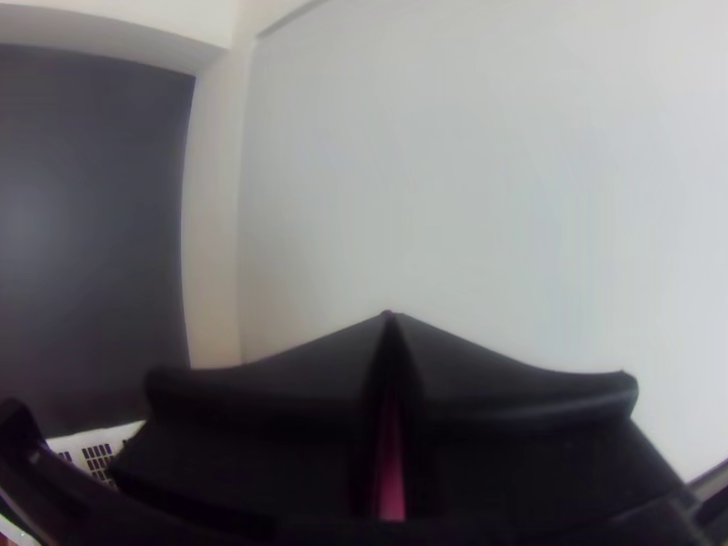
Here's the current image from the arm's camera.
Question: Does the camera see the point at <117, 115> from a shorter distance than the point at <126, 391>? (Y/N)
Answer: Y.

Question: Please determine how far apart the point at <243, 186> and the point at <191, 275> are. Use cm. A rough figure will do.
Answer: 55

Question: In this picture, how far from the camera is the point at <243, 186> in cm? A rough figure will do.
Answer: 98

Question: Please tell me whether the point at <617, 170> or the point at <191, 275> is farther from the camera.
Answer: point at <191, 275>

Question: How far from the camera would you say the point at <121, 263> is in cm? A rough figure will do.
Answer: 120

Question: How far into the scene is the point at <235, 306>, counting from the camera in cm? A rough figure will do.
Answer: 107

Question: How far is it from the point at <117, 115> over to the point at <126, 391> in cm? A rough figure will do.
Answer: 120

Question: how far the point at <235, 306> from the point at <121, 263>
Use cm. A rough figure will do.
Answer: 63

